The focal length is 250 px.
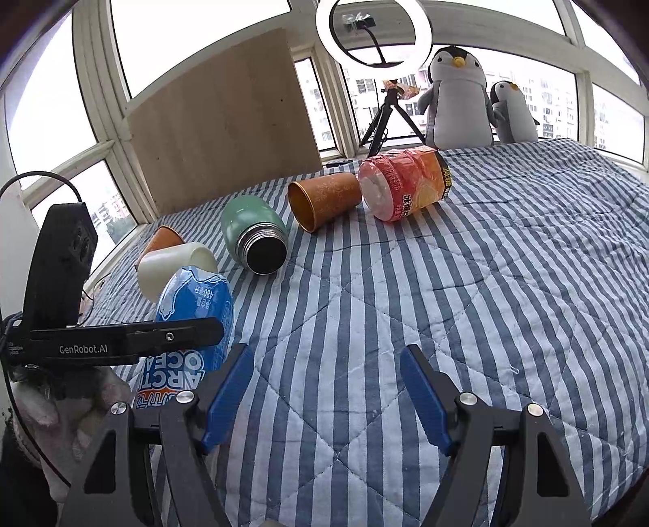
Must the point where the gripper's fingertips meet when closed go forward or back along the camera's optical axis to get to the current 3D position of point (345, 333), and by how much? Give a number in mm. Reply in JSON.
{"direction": "forward", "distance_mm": 67}

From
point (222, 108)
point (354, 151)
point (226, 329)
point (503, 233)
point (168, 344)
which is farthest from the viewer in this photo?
point (354, 151)

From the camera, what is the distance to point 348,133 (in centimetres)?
57.1

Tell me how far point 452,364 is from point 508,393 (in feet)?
0.158

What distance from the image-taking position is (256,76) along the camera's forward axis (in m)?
0.426

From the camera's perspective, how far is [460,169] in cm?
38.3

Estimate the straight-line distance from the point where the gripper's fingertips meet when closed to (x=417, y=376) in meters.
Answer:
0.055

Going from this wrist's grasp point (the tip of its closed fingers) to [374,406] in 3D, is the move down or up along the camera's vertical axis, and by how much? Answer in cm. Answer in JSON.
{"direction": "down", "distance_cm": 4.5}

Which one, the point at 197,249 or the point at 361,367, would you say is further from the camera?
the point at 197,249

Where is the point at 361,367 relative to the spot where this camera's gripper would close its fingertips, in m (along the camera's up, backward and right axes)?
(-0.025, -0.041, 0.024)

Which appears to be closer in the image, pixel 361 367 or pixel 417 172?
pixel 361 367

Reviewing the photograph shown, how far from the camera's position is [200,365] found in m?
0.137

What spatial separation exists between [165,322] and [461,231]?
29.3 cm

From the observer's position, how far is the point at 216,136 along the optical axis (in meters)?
0.522

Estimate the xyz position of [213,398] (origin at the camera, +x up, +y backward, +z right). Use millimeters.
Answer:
(-38, -70, -37)

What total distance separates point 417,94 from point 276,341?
579 millimetres

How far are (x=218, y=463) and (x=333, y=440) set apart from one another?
8.9 cm

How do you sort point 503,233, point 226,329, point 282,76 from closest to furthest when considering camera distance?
point 226,329, point 503,233, point 282,76

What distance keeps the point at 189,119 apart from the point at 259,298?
588 mm

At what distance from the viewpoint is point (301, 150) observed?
534 mm

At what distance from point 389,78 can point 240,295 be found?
508mm

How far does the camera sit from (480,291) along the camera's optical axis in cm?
18.8

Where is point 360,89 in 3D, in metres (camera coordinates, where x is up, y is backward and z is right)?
(0.507, -0.514, 0.093)

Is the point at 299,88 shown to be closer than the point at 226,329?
No

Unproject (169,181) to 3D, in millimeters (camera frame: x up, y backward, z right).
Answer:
(300, -605, -470)

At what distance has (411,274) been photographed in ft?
0.743

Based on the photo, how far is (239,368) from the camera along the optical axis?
0.094 m
